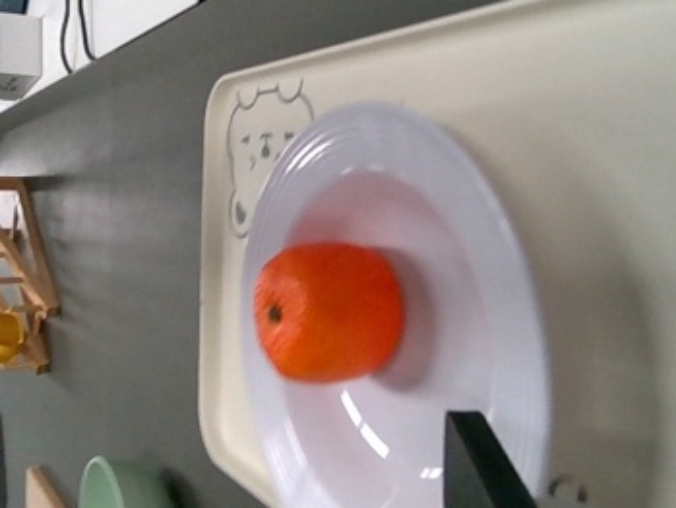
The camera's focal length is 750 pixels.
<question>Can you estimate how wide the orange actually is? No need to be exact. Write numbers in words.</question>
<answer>Seven centimetres</answer>
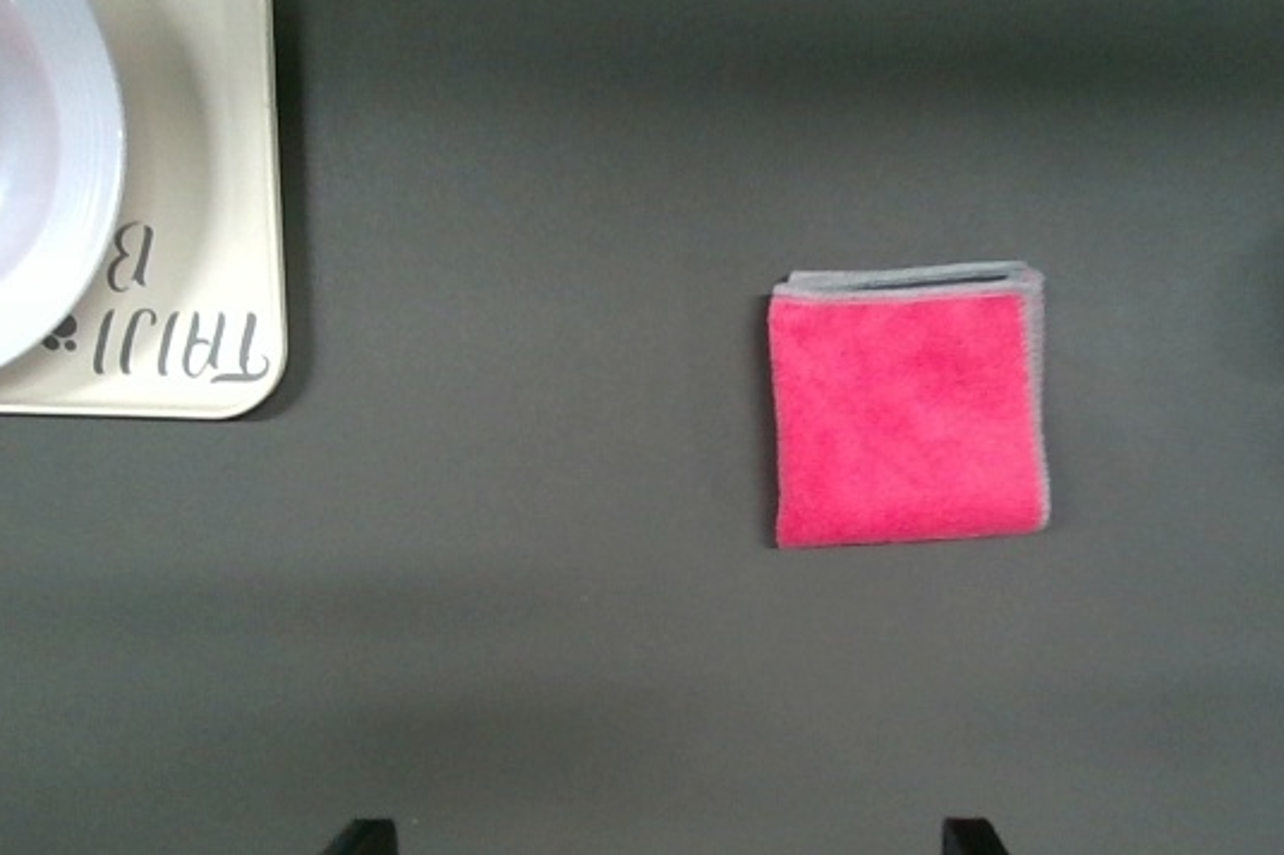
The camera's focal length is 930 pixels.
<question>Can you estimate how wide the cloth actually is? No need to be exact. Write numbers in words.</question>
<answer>Twelve centimetres</answer>
